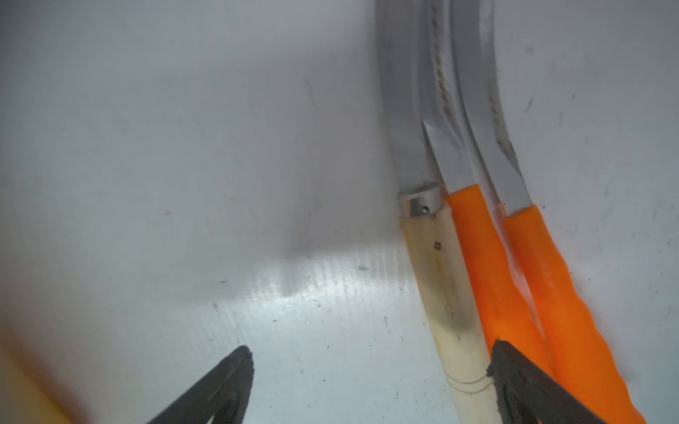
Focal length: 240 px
For 'the gripper does not have the orange-handled sickle seen at (508, 324) on its ___ side' to be inaccurate in the camera view, which word goes in the blank, left or right?
1. left
2. right
2
The orange-handled sickle seen at (508, 324) sits toward which compass direction, west or east, if this photo was taken with the camera level and looking south?
1. west
2. east
1
If this photo were flipped upside down, would the grey-bladed sickle seen at (498, 149) appear above the orange-handled sickle seen at (508, 324)?
1. no
2. yes
1
